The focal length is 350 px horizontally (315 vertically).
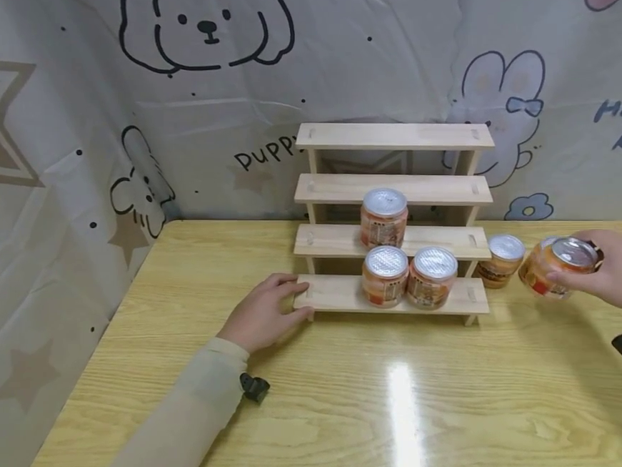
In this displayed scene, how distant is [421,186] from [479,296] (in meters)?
0.206

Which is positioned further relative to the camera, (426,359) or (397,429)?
(426,359)

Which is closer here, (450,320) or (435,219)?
(450,320)

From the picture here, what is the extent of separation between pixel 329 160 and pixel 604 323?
1.774 feet

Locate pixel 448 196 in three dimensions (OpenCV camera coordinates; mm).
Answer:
(203, -61, 503)

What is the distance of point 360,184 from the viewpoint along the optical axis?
1.834 feet

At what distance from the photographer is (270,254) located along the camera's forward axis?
0.689 m

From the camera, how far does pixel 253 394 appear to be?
1.523ft

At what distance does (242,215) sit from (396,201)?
15.71 inches

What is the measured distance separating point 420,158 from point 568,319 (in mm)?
382

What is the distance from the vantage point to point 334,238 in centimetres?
54.6

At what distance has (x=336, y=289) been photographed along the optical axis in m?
0.541

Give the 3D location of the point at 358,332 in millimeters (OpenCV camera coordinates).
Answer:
(74, 172, 545)

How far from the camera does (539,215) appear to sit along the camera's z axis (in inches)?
26.52

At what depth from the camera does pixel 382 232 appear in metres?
0.469

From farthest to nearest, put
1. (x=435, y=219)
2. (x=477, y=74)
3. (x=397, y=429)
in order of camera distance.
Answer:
(x=435, y=219) > (x=477, y=74) > (x=397, y=429)

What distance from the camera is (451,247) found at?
50.3 centimetres

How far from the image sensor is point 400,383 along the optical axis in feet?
1.592

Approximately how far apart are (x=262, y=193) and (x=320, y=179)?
0.651 feet

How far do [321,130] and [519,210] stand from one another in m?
0.439

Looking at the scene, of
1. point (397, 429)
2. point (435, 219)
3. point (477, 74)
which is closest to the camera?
point (397, 429)

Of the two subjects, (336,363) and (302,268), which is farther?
(302,268)

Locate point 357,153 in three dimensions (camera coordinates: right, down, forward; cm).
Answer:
(8.2, -15.6, 61.3)
